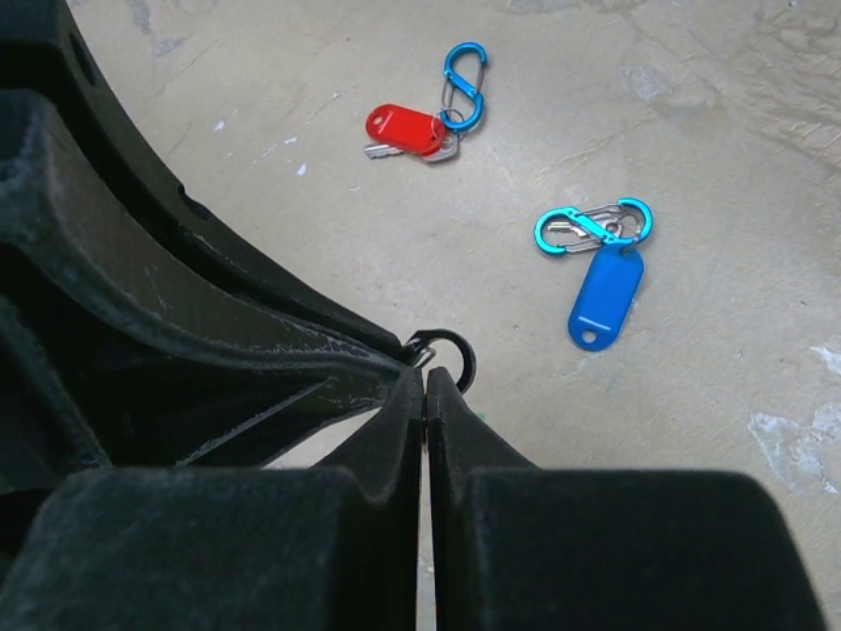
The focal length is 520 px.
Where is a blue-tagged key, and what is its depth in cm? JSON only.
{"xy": [609, 289], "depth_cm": 22.5}
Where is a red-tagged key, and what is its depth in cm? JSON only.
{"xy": [415, 132], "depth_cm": 27.0}
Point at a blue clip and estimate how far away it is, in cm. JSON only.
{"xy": [456, 82], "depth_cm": 26.9}
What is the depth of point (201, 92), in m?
0.328
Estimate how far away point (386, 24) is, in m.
0.296
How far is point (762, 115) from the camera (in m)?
0.227
